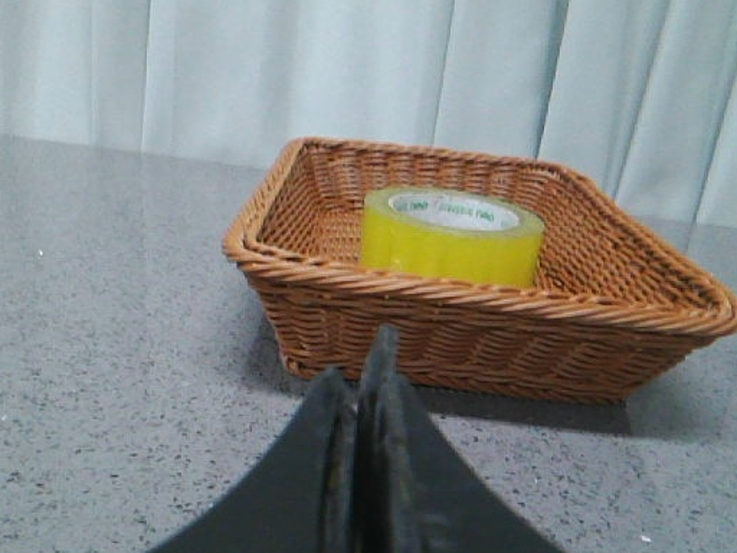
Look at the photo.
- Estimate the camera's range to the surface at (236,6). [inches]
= 28.4
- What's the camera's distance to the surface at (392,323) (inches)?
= 12.2
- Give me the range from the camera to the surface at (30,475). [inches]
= 10.1
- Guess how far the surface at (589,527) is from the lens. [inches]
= 10.6
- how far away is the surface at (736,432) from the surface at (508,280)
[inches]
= 5.3
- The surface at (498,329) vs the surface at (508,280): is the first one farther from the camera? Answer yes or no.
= No
